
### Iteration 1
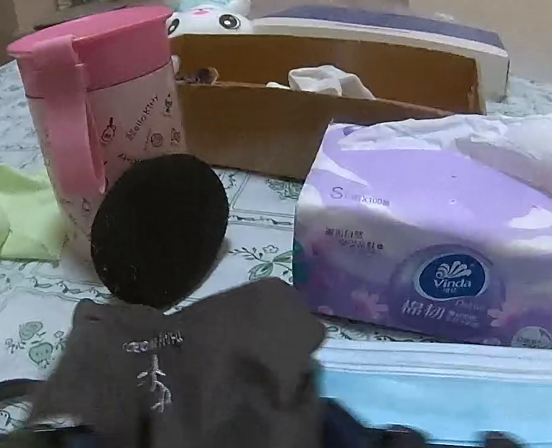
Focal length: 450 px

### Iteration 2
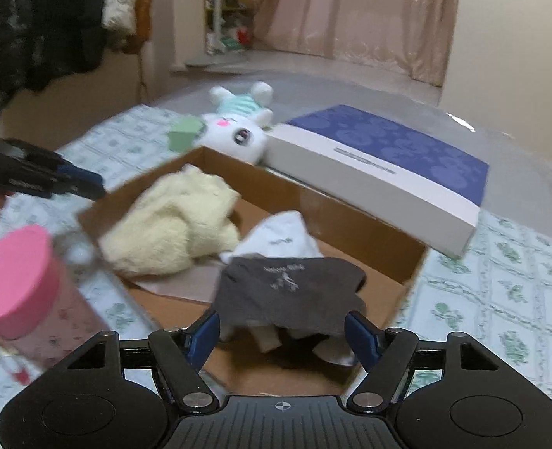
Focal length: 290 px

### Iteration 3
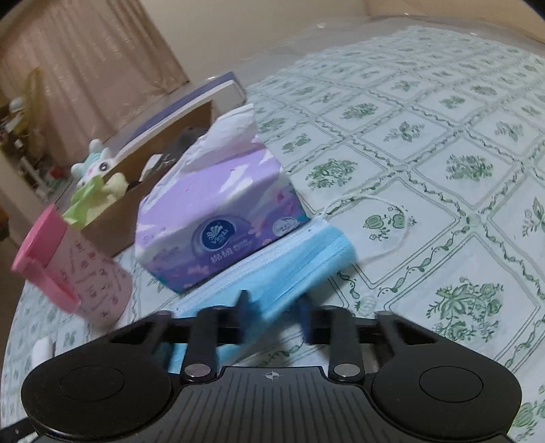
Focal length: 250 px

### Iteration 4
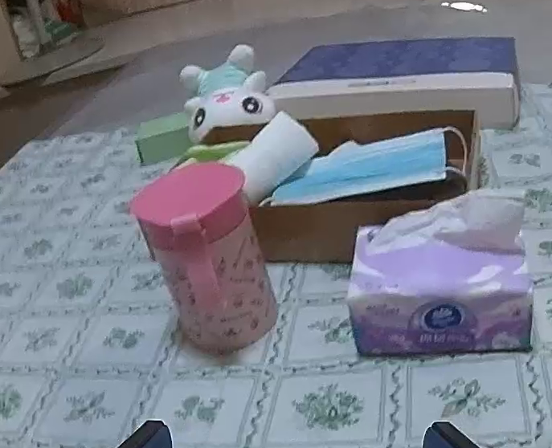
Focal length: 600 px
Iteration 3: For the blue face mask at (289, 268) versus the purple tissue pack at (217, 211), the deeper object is the purple tissue pack.
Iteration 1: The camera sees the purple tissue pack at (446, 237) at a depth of 0.169 meters.
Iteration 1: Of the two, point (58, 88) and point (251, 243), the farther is point (251, 243).
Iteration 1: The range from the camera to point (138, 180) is 0.214 meters.
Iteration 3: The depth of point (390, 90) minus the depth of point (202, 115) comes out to -0.115 meters.
